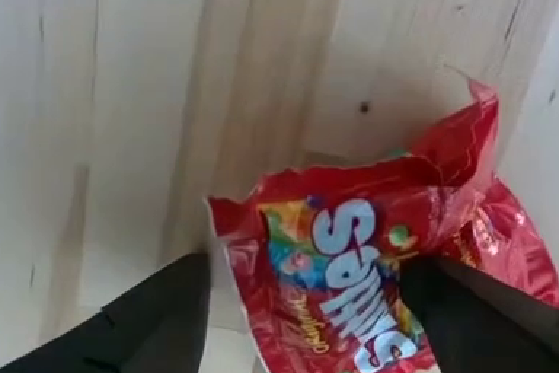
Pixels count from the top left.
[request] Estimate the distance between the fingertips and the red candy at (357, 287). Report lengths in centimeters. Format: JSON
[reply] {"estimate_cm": 1.7}
